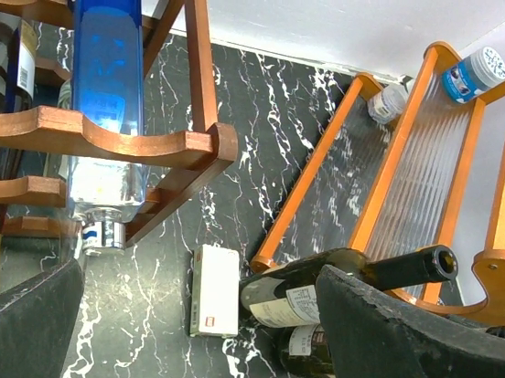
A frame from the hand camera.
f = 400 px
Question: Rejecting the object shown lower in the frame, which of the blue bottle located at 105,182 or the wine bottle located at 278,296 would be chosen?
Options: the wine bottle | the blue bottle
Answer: the blue bottle

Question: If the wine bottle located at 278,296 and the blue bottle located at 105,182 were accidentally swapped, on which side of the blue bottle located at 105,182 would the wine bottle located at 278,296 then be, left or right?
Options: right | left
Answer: left

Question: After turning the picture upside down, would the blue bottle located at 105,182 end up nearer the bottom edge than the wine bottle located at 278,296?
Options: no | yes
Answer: yes

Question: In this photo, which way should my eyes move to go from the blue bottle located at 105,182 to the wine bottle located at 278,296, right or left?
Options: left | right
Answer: right

